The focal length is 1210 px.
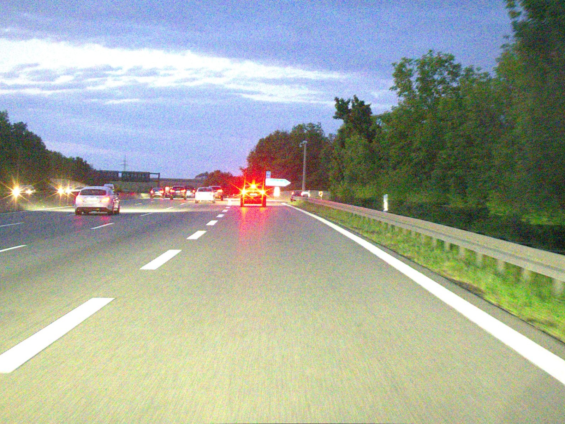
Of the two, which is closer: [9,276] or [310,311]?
[310,311]

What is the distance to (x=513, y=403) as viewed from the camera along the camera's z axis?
855 centimetres

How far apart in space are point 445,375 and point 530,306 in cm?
577

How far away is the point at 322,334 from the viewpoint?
12509 mm

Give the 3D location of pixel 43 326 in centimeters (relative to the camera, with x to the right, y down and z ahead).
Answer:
(-257, 122, 1303)

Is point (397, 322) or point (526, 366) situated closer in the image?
point (526, 366)

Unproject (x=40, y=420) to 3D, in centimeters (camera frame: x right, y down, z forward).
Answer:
(-158, 135, 794)

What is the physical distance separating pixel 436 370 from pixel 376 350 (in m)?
1.29

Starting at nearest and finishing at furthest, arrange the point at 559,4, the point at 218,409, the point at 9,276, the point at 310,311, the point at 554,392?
the point at 218,409
the point at 554,392
the point at 310,311
the point at 9,276
the point at 559,4

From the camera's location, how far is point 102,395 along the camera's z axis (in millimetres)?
8740

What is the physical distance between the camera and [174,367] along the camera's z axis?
1009 centimetres

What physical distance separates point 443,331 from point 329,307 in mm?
2894

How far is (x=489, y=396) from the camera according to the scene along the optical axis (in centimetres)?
884

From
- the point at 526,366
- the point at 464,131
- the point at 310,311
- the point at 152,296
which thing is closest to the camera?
the point at 526,366

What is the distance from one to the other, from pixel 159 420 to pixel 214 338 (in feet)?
13.6

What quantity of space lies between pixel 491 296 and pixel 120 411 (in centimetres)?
964

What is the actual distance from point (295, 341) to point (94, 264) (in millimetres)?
11817

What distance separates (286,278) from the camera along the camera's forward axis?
64.3 feet

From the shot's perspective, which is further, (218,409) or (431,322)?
(431,322)

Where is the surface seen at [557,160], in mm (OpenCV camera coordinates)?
(5573, -1033, 24473)

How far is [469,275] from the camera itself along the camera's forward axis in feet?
66.0

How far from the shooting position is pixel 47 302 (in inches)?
620

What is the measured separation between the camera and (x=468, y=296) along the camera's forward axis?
16.7 metres
